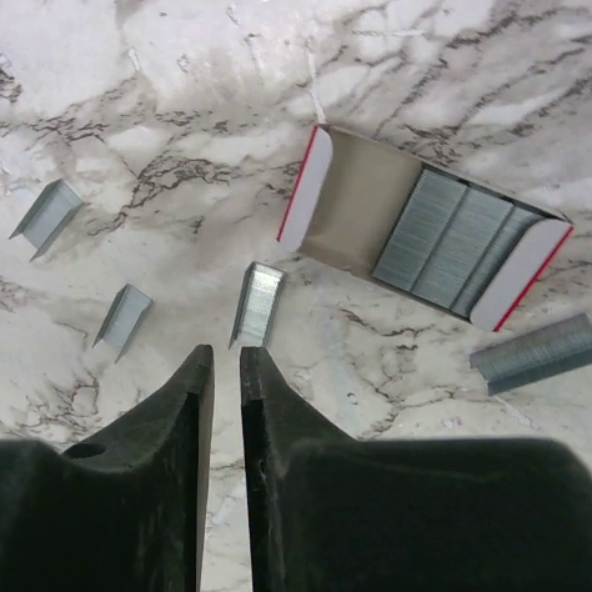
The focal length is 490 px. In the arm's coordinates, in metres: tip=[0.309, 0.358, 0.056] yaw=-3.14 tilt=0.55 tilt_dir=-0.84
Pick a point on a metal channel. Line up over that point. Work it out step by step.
Metal channel: pixel (566, 345)
Going straight down, the gripper lands at: (269, 300)
Gap right in the picture ≈ 0.096 m
Gap up in the picture ≈ 0.003 m
Picture right, in the arm's axes = (cos(yaw), sin(yaw)) = (cos(-3.14), sin(-3.14)) = (-1.000, -0.002)
Picture up, in the arm's axes = (-sin(yaw), cos(yaw)) = (0.002, -1.000)
Move = gap right * picture right + gap up * picture up = 0.096 * (-1.000, -0.002) + 0.003 * (0.002, -1.000) = (-0.096, -0.003) m
Target = tip + move = (0.309, 0.358) + (-0.096, -0.003) = (0.213, 0.355) m
Length of the move = sqrt((-0.096)^2 + (-0.003)^2) = 0.096 m
Lined up before the move (within 0.02 m)? 0.096 >= 0.02, so no
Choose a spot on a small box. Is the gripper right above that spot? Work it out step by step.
Small box: pixel (436, 236)
Going straight down, the gripper lands at: (269, 300)
Gap right in the picture ≈ 0.053 m
Gap up in the picture ≈ 0.036 m
Picture right, in the arm's axes = (cos(yaw), sin(yaw)) = (cos(-3.14), sin(-3.14)) = (-1.000, -0.002)
Picture up, in the arm's axes = (-sin(yaw), cos(yaw)) = (0.002, -1.000)
Move = gap right * picture right + gap up * picture up = 0.053 * (-1.000, -0.002) + 0.036 * (0.002, -1.000) = (-0.053, -0.036) m
Target = tip + move = (0.309, 0.358) + (-0.053, -0.036) = (0.256, 0.322) m
Length of the move = sqrt((-0.053)^2 + (-0.036)^2) = 0.064 m
Lined up (within 0.02 m)? 0.064 >= 0.02, so no
